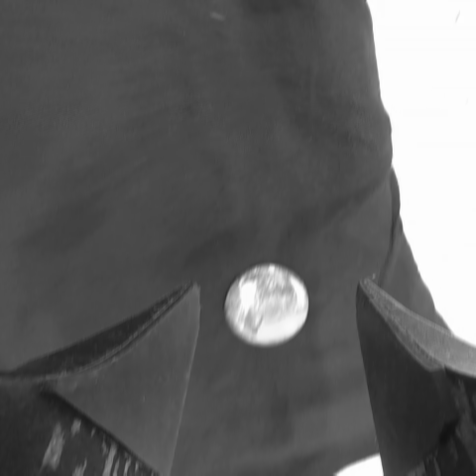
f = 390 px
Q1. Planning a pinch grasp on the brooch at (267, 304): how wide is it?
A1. ~4.9 cm

